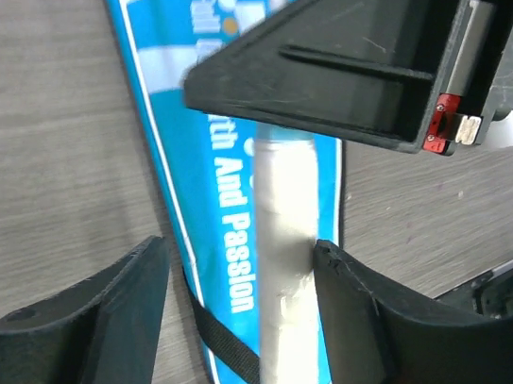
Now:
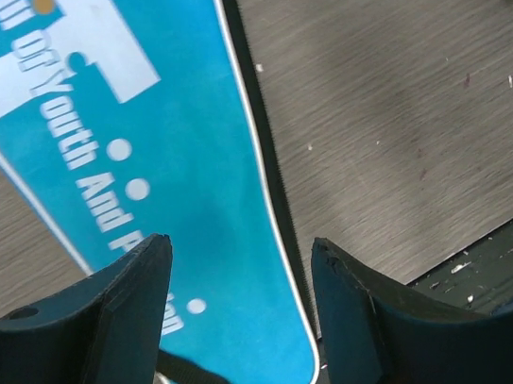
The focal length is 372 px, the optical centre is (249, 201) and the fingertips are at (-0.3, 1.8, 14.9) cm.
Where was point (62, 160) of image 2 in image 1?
[209, 140]
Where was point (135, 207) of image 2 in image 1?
[250, 193]
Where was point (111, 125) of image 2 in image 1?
[251, 127]
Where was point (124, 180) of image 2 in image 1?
[249, 170]
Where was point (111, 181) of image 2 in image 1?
[240, 167]
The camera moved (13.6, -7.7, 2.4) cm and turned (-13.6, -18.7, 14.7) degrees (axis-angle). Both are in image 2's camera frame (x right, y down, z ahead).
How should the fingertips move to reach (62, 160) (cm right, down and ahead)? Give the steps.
Same point in image 1: (209, 140)
Lens distortion: small
With the camera's turn undone = (209, 140) rotated by (13.6, 18.7, -14.7) degrees = (305, 40)
Parallax in x = 305 − 62 = 243 px
Pixels from centre = 305 − 249 = 56 px
Depth = (focal length × move right − pixels from centre × move ahead) ÷ parallax = (372 × 13.6 − 56 × 2.4) ÷ 243 = (5059.2 − 134.4) ÷ 243 = 4924.8 ÷ 243 = 20.3 cm
Right of the camera = (x − centre x) × depth ÷ focal length = (62 − 249) × 20.3 ÷ 372 = -10.2 cm
Down from the camera = (y − centre y) × depth ÷ focal length = (160 − 201) × 20.3 ÷ 372 = -2.2 cm
Offset = (right, down, depth) − fingertips = (-10.2, -2.2, 20.3) − (-0.3, 1.8, 14.9) = (-9.9, -4.0, 5.4) cm
Is that point where the fingertips would close? no
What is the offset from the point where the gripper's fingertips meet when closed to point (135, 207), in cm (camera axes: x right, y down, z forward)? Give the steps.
Same point in image 1: (250, 193)
Lens distortion: small
With the camera's turn undone = (250, 193) rotated by (13.6, 18.7, -14.7) degrees = (363, 83)
Parallax in x = 363 − 135 = 228 px
Pixels from centre = 363 − 249 = 114 px
Depth = (focal length × move right − pixels from centre × move ahead) ÷ parallax = (372 × 13.6 − 114 × 2.4) ÷ 228 = (5059.2 − 273.6) ÷ 228 = 4785.6 ÷ 228 = 21.0 cm
Right of the camera = (x − centre x) × depth ÷ focal length = (135 − 249) × 21.0 ÷ 372 = -6.4 cm
Down from the camera = (y − centre y) × depth ÷ focal length = (207 − 201) × 21.0 ÷ 372 = 0.3 cm
Offset = (right, down, depth) − fingertips = (-6.4, 0.3, 21.0) − (-0.3, 1.8, 14.9) = (-6.1, -1.5, 6.1) cm
Is that point where the fingertips would close? no
